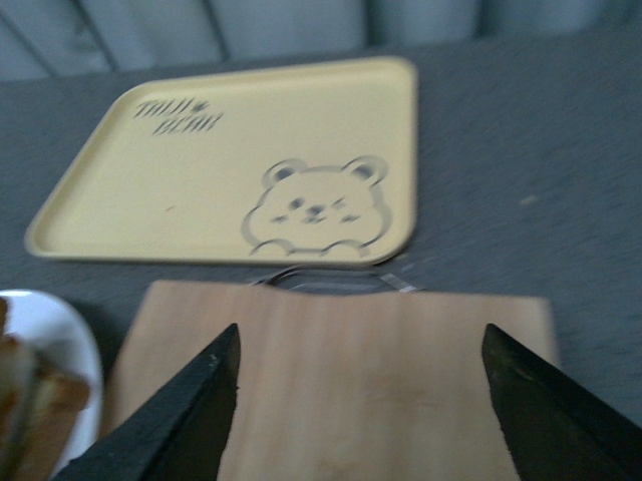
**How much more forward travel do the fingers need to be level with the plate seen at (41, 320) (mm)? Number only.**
117

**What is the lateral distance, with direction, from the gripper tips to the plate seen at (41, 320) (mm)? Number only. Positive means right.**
-186

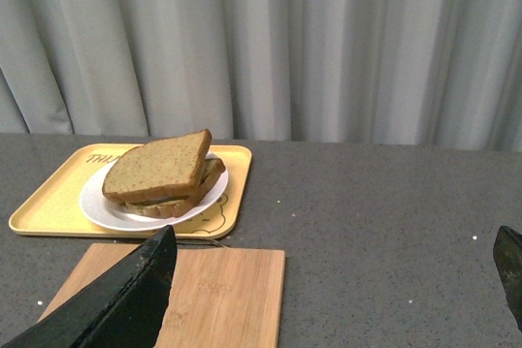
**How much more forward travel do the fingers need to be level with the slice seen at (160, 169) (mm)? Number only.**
352

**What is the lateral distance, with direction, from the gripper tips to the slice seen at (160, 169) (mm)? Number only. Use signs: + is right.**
-187

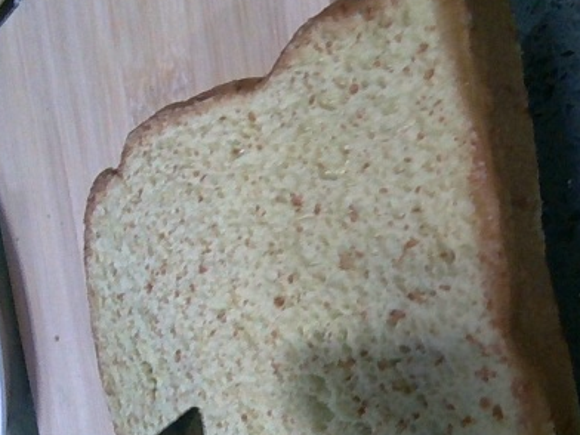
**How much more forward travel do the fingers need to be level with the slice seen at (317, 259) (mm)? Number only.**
19

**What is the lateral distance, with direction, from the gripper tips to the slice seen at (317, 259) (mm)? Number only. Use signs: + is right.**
-17

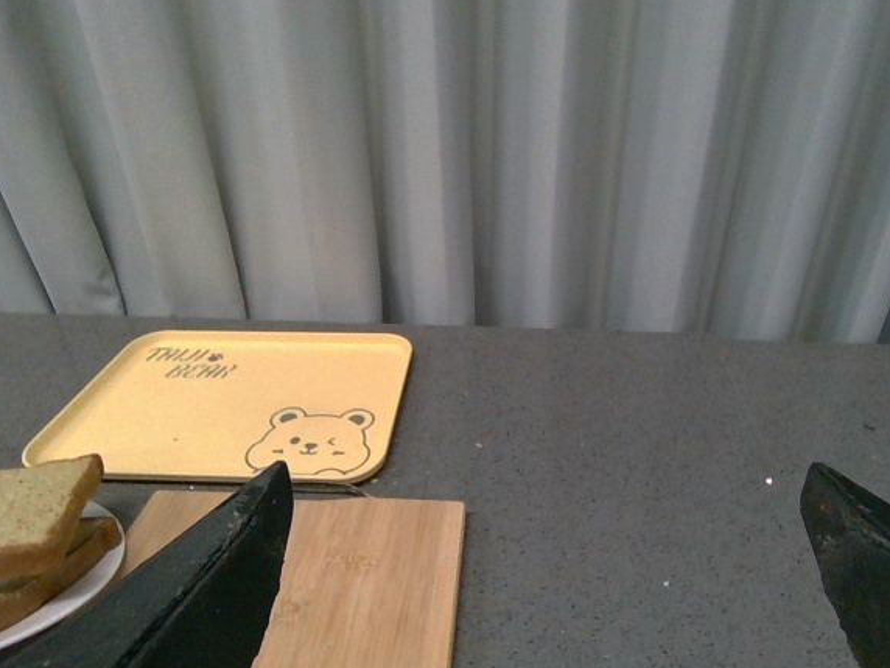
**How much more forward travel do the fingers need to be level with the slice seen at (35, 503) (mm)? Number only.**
198

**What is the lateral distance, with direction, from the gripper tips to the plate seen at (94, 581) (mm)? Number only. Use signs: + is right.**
-259

